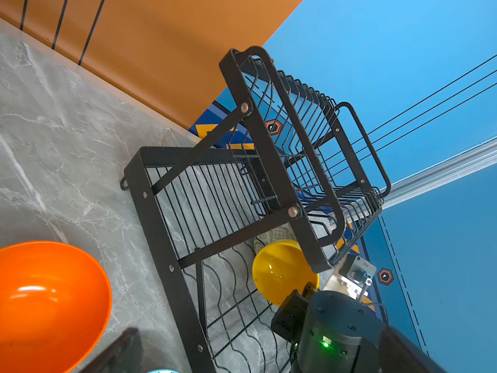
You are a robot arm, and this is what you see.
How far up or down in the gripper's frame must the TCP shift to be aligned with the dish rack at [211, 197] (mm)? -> Down: 120 mm.
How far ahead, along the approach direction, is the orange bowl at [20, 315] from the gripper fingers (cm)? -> 9.7 cm.
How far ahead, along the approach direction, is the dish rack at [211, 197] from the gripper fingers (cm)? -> 36.9 cm.
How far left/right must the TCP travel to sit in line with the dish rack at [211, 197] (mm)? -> Left: 101 mm.
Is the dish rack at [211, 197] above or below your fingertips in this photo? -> Above.
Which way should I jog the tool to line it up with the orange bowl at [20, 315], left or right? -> Left.
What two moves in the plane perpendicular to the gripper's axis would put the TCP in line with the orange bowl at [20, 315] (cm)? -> Left: 22.9 cm / down: 10.5 cm.
